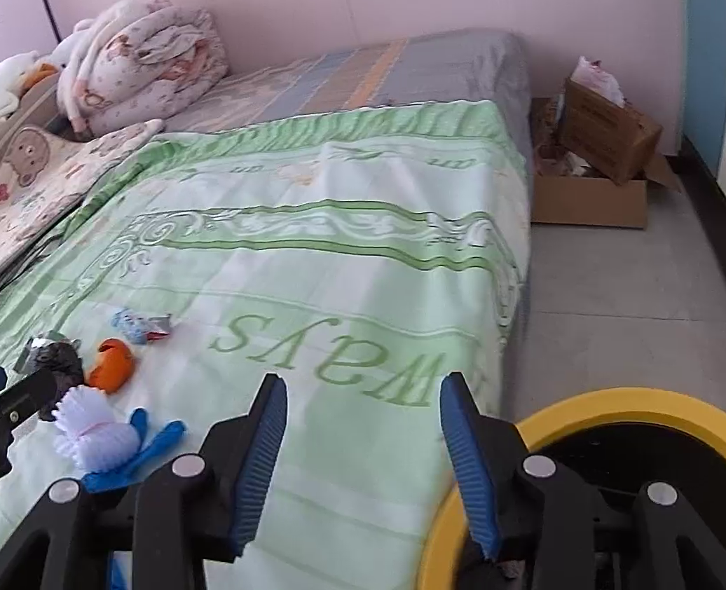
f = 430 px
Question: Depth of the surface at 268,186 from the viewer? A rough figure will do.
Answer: Roughly 0.65 m from the viewpoint.

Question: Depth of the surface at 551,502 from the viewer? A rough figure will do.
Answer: Roughly 0.07 m from the viewpoint.

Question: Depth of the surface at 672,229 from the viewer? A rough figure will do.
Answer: Roughly 1.12 m from the viewpoint.

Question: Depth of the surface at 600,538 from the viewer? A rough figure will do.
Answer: Roughly 0.07 m from the viewpoint.

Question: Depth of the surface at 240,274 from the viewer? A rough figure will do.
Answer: Roughly 0.48 m from the viewpoint.

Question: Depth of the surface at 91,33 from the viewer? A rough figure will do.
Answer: Roughly 1.18 m from the viewpoint.

